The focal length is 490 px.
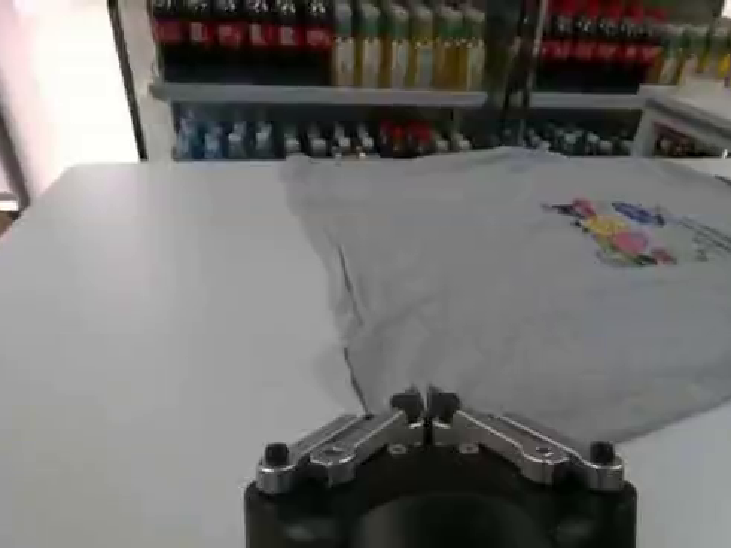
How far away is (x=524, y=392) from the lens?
0.972 feet

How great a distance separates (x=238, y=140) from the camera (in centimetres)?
133.6

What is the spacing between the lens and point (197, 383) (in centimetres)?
29.9

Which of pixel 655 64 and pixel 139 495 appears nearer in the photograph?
pixel 139 495

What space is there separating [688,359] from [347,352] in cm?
23.7

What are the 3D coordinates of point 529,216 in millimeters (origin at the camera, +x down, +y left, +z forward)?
(-62, -178, 523)

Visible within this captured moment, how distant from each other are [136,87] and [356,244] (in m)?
0.980

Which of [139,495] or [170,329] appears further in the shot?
[170,329]

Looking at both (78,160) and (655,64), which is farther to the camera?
(78,160)

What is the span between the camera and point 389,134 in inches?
56.73

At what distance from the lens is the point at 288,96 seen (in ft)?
4.217

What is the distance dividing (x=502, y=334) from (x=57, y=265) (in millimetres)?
352

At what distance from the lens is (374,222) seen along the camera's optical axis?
0.493 metres

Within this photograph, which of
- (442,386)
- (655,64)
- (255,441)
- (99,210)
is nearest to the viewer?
(255,441)

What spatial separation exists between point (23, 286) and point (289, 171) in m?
0.306

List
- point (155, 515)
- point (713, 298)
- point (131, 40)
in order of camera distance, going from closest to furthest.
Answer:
1. point (155, 515)
2. point (713, 298)
3. point (131, 40)

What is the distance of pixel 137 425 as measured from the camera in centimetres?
27.2

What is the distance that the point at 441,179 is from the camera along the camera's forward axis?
0.600 metres

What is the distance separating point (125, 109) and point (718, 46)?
199.2cm

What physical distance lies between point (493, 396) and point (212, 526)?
167mm

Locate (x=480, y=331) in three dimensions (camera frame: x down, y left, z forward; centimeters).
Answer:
(4.1, -8.3, 34.9)

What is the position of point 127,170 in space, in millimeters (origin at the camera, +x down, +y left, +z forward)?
(-120, 274, 584)

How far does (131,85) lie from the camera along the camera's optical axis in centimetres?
116.8
